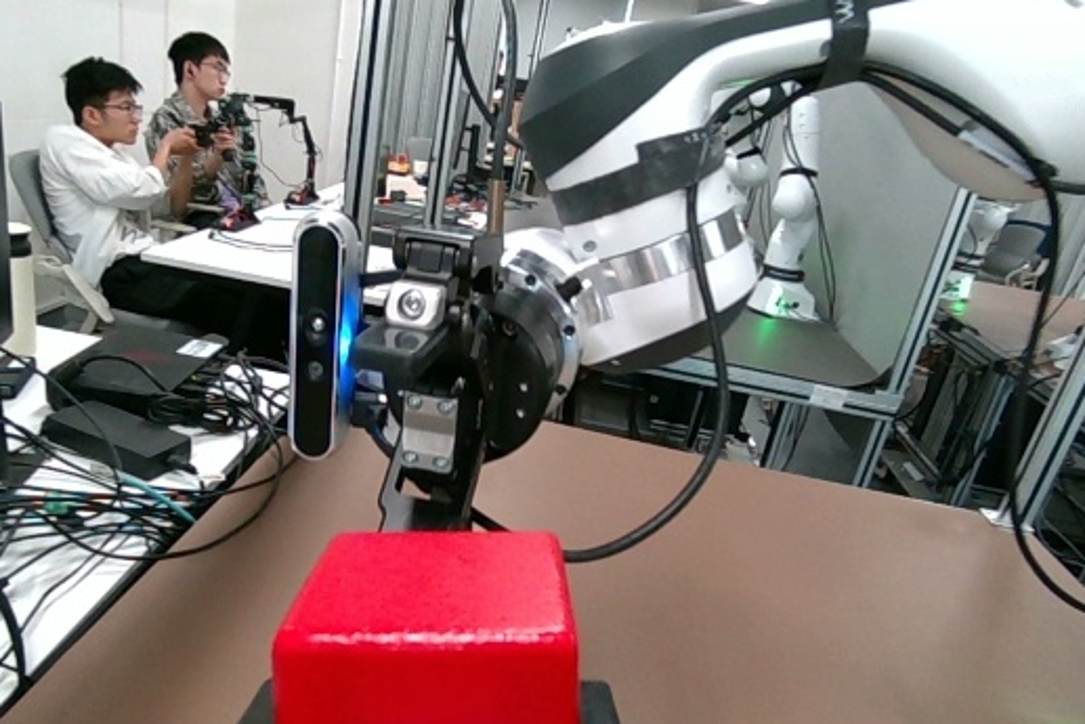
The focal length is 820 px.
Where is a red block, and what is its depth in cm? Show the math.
Location: (424, 647)
Edges: (275, 714), (578, 714)
Size in the image = 578 − 275 = 303 px
True size ≈ 4.6 cm
Depth = focal length × true size / size in the image = 820 × 4.6 / 303 = 12.4 cm
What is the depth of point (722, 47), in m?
0.439
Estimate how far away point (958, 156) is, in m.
0.453
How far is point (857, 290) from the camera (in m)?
2.689
